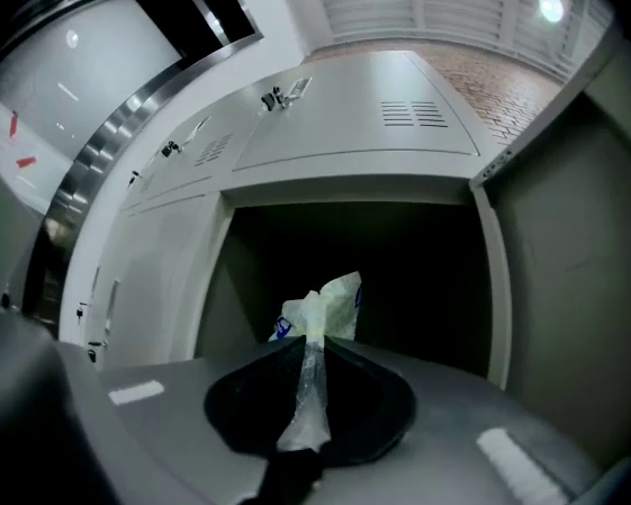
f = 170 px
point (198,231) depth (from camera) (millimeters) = 167
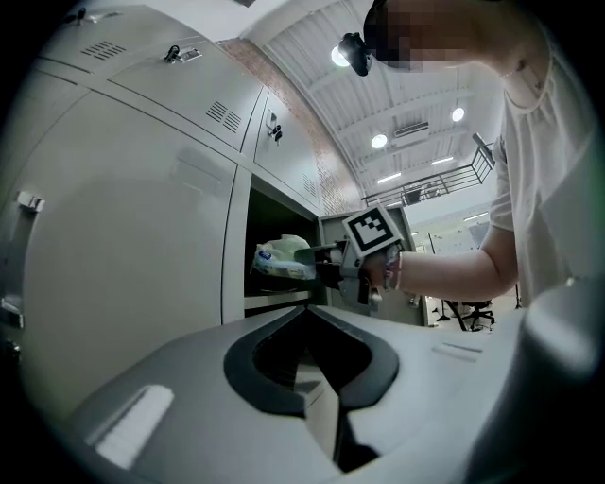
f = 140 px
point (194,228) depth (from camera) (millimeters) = 137
